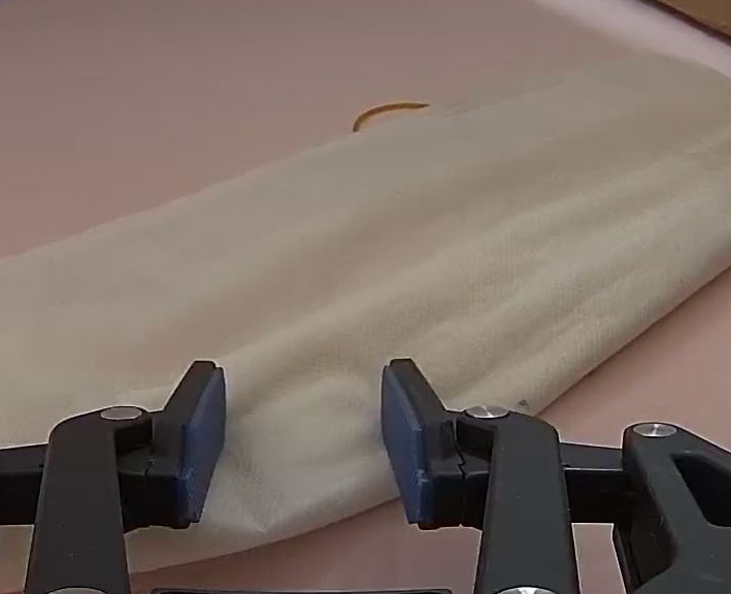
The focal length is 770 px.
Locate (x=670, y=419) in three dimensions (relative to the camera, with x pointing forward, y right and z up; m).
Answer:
(0.172, 0.072, -0.030)

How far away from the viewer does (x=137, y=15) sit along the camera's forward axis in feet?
1.243

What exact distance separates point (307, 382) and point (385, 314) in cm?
2.7

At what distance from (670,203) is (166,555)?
0.179m

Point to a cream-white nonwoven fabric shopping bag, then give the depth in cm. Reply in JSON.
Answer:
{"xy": [303, 266], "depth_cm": 20.1}

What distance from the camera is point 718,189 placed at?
233mm

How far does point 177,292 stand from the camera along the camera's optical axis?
0.624 ft

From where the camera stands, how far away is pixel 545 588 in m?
0.068

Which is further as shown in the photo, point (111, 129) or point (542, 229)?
point (111, 129)

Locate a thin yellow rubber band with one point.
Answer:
(392, 107)

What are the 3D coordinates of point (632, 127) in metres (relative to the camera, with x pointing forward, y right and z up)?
(0.265, 0.098, 0.059)

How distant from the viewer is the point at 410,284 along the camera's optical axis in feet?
0.631

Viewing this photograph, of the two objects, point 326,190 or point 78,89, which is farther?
point 78,89

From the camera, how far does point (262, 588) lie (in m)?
0.134

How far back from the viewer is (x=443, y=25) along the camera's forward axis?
36.7 cm

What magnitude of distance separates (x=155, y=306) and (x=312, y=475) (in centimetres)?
6.5

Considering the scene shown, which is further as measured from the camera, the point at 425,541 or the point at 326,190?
the point at 326,190

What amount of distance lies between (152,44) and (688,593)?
1.128ft

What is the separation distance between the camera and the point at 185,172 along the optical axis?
0.254m
